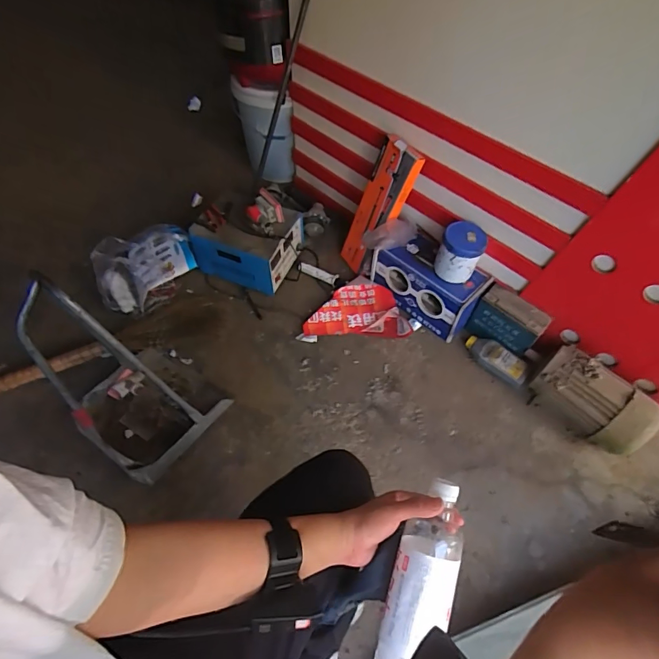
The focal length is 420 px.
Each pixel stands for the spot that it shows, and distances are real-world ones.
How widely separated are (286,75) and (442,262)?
30.44 inches

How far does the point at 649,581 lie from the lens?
23.2cm

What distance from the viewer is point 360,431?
114.6 centimetres

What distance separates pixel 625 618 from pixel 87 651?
1.177 ft

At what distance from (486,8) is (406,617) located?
1.392m

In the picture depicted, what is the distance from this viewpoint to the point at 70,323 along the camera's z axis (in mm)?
1247

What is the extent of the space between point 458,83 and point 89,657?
1.615 metres

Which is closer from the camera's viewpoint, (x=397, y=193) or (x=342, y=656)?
(x=342, y=656)

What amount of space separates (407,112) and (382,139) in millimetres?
116

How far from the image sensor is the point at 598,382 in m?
1.055

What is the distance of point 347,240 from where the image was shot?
1.436m

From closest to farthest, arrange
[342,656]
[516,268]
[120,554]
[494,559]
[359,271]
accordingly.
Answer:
[120,554] < [342,656] < [494,559] < [516,268] < [359,271]

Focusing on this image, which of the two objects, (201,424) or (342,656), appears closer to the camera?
(342,656)

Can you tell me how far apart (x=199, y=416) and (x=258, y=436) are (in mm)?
171

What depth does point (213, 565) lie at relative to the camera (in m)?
0.392

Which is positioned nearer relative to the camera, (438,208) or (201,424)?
(201,424)

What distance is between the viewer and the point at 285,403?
3.899 ft

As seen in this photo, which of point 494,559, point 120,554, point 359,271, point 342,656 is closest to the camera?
point 120,554

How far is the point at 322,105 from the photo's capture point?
1.346m

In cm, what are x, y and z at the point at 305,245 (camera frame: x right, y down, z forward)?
(-8.7, -30.5, 154.3)

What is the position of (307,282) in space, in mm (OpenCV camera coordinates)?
(-73, -159, 1427)

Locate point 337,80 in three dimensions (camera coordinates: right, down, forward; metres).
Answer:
(0.024, -0.725, 1.234)

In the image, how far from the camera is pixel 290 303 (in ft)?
4.537
